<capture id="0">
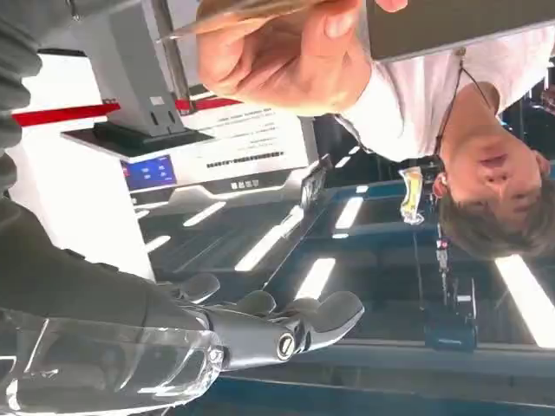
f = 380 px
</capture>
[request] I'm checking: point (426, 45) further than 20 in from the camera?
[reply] no
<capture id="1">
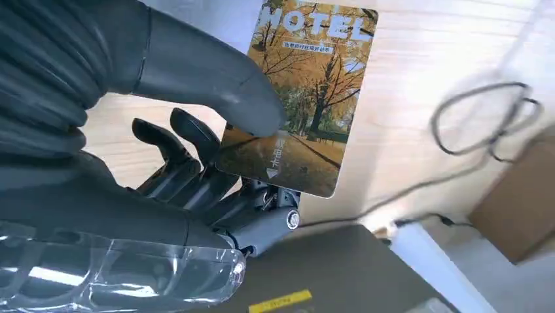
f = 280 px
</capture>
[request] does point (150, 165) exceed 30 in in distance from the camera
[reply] no
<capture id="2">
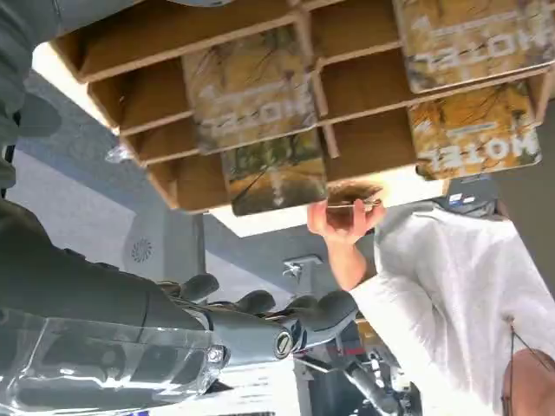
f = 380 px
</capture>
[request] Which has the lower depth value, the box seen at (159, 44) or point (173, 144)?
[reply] the box seen at (159, 44)
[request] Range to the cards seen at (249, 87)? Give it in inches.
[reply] ~7.1 in
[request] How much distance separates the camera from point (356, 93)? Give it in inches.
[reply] ~7.7 in
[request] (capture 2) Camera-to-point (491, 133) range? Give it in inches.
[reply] ~7.7 in
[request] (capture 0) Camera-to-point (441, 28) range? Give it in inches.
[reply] ~8.0 in
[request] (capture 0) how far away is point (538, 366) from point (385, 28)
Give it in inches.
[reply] ~95.3 in
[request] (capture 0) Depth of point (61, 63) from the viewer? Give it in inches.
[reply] ~136.0 in
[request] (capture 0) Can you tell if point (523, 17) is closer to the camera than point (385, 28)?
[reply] yes
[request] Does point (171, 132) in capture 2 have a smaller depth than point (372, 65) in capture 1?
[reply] yes
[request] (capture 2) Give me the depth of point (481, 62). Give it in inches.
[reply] ~6.3 in
